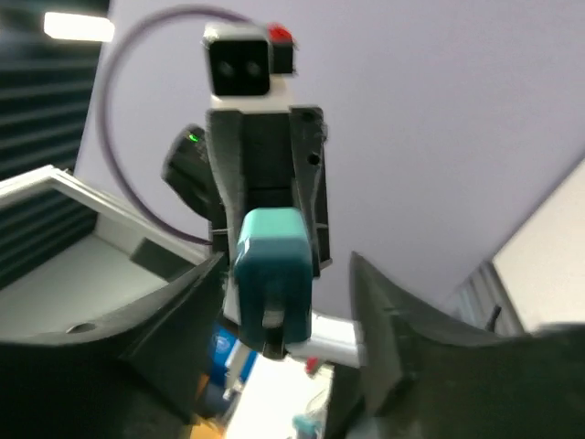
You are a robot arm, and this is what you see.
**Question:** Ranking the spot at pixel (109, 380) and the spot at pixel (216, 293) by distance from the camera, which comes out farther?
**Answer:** spot at pixel (216, 293)

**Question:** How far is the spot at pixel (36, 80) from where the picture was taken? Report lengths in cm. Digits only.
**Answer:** 249.9

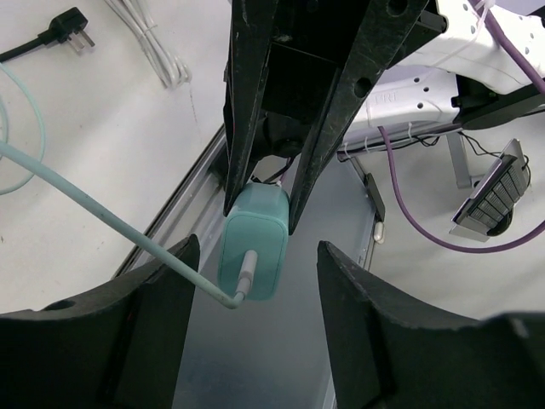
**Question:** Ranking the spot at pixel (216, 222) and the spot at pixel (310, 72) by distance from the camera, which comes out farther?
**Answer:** spot at pixel (216, 222)

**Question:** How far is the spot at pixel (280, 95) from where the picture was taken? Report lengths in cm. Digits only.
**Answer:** 19.2

